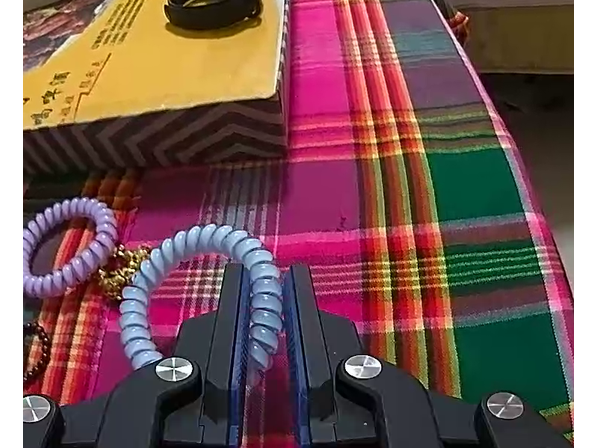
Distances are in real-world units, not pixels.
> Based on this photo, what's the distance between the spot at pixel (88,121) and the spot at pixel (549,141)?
~91.3 centimetres
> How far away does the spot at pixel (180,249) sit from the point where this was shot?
About 13.8 centimetres.
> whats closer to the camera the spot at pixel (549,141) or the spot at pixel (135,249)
Pretty sure it's the spot at pixel (135,249).
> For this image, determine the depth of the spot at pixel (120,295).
It's roughly 16.5 centimetres from the lens.
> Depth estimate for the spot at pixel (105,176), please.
I'd estimate 20.7 centimetres.
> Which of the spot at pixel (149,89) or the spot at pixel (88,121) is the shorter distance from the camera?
The spot at pixel (88,121) sits closer.
